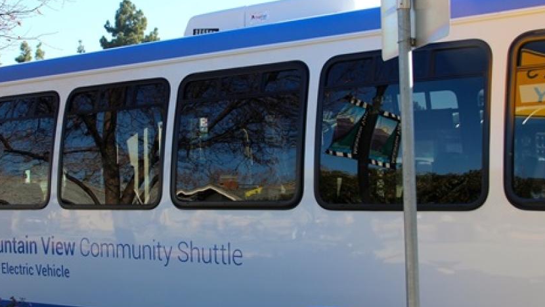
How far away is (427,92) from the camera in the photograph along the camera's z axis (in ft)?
16.0

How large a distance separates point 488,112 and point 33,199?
13.2 feet

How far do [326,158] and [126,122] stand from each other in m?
1.91

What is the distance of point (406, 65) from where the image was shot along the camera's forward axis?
347cm

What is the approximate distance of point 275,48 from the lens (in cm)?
553

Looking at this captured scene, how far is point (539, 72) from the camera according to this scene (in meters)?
4.49

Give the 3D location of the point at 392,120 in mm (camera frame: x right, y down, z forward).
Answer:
(754, -206, 5002)

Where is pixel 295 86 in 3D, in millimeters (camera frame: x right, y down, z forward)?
(158, -458, 5421)

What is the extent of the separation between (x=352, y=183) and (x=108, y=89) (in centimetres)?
242

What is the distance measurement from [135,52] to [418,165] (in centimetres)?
261

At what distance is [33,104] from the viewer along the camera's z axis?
6.98m

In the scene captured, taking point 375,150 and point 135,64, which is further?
point 135,64

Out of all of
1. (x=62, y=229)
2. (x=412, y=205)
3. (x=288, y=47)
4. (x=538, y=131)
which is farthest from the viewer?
(x=62, y=229)

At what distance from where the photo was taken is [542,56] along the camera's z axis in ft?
14.7

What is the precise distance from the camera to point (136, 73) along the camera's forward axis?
6.28 m

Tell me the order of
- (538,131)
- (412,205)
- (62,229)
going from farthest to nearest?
1. (62,229)
2. (538,131)
3. (412,205)

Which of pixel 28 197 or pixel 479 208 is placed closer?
pixel 479 208

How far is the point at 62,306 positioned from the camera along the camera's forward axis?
6.54 m

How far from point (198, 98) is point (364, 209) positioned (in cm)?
166

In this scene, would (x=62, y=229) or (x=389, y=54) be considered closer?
(x=389, y=54)

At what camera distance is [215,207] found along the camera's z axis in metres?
5.63

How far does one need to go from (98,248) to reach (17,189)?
3.92 ft

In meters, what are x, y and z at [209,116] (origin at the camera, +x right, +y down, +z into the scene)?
(-0.47, -0.27, 5.84)
